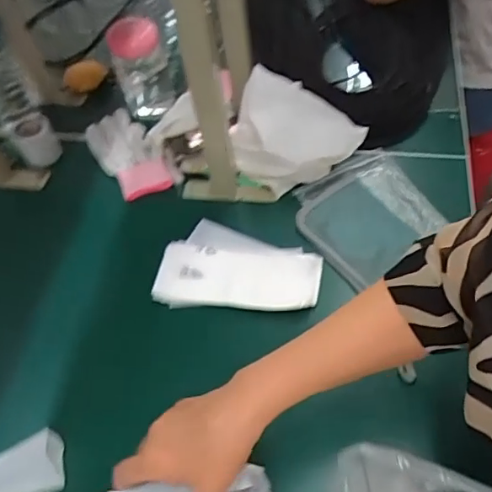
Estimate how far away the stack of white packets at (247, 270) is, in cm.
64.2
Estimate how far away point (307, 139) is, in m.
0.68
